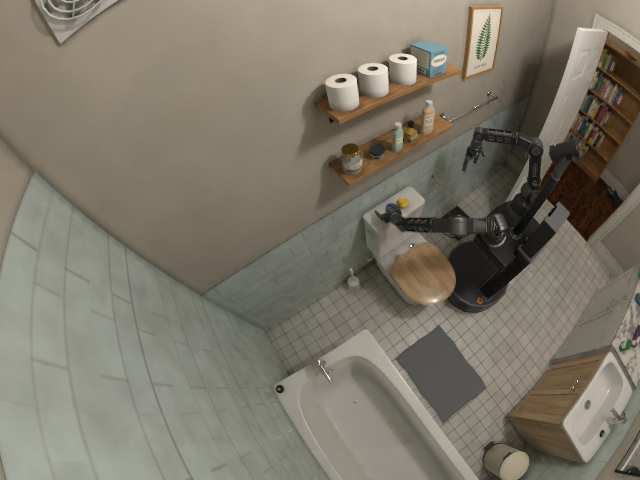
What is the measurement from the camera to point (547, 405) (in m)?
1.08

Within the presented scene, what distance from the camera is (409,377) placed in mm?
1851

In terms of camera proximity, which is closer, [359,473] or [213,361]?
[213,361]

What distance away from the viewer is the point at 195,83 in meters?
0.65

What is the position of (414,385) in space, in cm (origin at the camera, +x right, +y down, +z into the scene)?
(74.3, 114.4, 181.0)

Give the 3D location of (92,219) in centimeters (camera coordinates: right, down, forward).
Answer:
(-82.7, -7.4, 72.8)

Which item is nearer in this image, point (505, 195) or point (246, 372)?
point (246, 372)

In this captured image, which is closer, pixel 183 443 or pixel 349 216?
pixel 183 443

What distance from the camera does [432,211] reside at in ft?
7.83

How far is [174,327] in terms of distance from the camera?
945mm

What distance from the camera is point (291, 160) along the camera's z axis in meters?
1.09

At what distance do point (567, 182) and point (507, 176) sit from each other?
1.00 meters

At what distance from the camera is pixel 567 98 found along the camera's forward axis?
106.3 cm

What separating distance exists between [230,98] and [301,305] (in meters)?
1.86

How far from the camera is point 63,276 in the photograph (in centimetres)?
48.3

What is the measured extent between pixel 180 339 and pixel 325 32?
1267mm

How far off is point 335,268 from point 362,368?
798 millimetres

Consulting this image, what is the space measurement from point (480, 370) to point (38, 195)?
9.052 ft

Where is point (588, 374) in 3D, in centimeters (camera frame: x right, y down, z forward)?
(170.5, 85.4, 92.8)

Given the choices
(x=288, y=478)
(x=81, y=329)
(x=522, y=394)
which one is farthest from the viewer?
(x=522, y=394)

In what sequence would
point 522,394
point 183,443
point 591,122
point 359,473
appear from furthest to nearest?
1. point 591,122
2. point 522,394
3. point 359,473
4. point 183,443

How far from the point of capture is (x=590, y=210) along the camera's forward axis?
6.925ft

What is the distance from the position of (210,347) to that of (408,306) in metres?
1.62
